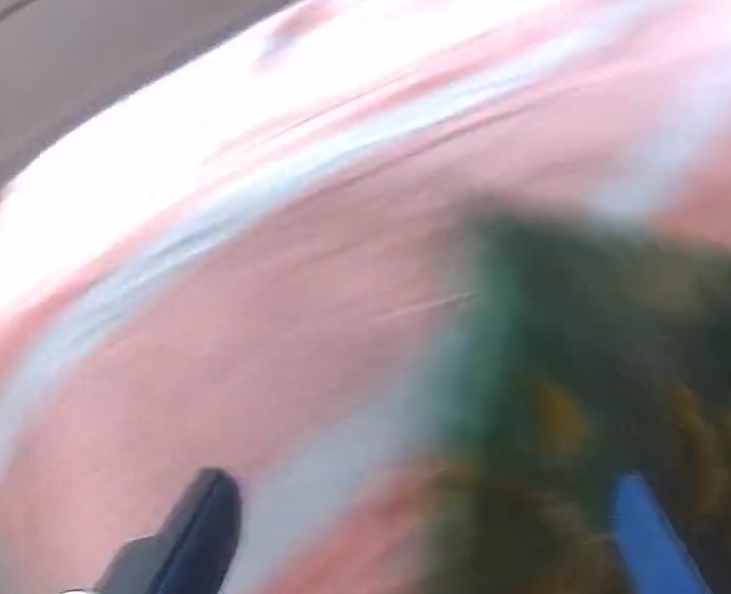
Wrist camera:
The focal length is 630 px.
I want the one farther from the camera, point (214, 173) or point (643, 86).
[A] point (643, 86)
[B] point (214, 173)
A

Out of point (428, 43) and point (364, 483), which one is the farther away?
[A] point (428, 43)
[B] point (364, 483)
A

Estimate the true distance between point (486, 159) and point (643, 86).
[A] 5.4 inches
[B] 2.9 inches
A

